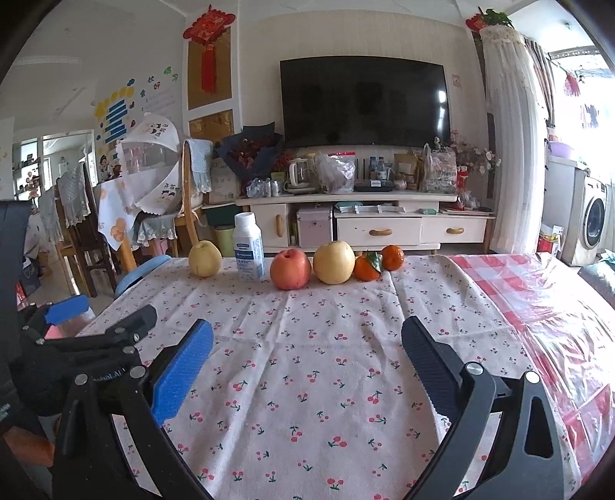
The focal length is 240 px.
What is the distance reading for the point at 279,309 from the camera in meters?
0.382

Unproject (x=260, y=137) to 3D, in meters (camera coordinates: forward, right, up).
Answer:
(1.485, -0.342, 0.819)

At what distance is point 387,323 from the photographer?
32.7 cm

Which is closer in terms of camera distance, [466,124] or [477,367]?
[477,367]

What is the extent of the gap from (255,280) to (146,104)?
231.7 cm

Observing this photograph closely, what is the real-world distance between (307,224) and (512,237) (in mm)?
1453

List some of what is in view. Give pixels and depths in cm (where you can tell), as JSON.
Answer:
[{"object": "red checked cover", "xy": [546, 308]}, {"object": "bottle", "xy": [249, 246], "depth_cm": 44.3}]

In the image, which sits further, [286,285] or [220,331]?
[286,285]

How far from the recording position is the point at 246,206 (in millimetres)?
1506

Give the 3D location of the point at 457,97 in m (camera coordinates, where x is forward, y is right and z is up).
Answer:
(1.247, 1.141, 1.210)

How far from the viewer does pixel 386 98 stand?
1.326 m

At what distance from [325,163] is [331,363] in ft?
4.193

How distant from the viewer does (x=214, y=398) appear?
0.713 feet

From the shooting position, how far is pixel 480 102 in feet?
3.986

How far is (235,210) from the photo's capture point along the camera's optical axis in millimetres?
1567

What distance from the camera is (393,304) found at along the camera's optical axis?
369 millimetres

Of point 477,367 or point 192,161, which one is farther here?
point 192,161

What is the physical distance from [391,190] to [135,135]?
1.654 metres
